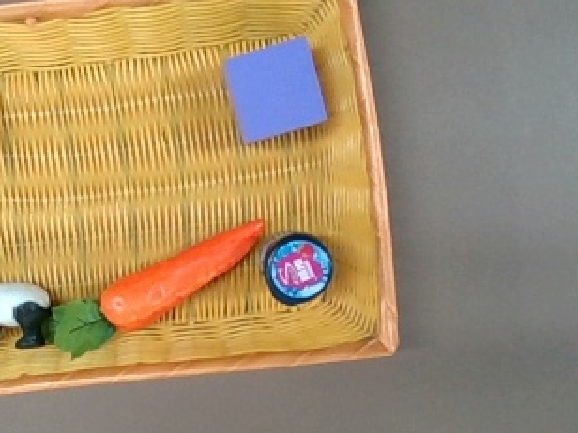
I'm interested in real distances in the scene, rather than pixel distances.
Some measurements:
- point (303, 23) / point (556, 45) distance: 207 mm.
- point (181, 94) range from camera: 575 mm.
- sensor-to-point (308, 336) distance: 562 mm.
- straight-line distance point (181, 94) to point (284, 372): 241 mm.
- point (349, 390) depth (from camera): 607 mm.
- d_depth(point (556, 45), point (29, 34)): 82 mm.
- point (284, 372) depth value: 601 mm.
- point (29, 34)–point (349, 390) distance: 378 mm.
